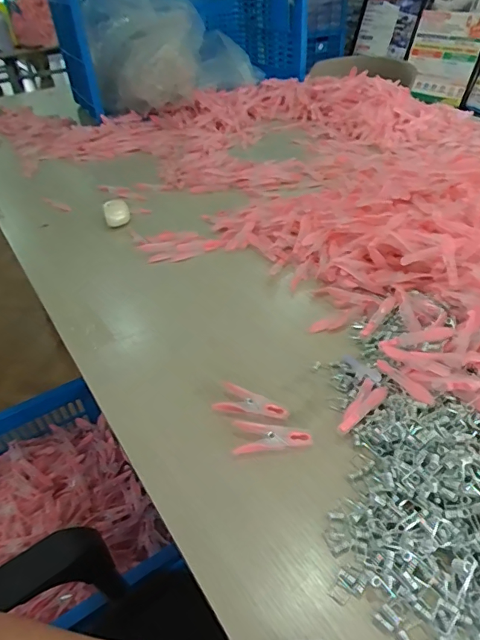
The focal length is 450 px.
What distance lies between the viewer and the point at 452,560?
34.7cm

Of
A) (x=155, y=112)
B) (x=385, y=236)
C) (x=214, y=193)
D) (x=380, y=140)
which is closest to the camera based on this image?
(x=385, y=236)

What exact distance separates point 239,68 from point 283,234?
2.620ft

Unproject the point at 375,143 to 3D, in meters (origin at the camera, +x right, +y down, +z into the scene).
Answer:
(0.301, -0.392, 1.000)

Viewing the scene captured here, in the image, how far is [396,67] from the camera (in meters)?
1.52

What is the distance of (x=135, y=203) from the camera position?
845mm

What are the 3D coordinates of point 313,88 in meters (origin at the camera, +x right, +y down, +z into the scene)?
(0.195, -0.610, 1.188)

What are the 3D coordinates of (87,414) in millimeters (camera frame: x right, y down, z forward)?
(-333, 208, 986)

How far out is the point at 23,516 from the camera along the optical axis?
78.1 cm

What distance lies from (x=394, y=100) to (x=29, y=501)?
1162 millimetres

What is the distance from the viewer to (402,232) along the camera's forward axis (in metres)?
0.59

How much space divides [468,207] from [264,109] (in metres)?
0.77

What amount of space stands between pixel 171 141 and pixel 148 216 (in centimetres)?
31.8

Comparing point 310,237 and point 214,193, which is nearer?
point 310,237

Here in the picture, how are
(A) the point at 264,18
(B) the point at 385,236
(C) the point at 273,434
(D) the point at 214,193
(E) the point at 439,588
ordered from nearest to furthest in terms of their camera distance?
(E) the point at 439,588
(C) the point at 273,434
(B) the point at 385,236
(D) the point at 214,193
(A) the point at 264,18

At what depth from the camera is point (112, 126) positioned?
1016mm

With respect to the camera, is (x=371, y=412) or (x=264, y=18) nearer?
(x=371, y=412)

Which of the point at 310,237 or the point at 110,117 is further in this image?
the point at 110,117

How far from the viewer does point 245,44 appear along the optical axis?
1.41 m

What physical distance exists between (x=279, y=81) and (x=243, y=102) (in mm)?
147

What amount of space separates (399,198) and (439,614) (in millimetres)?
526

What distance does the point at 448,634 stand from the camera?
31.5 centimetres

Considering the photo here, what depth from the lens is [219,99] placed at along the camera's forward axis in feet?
3.65
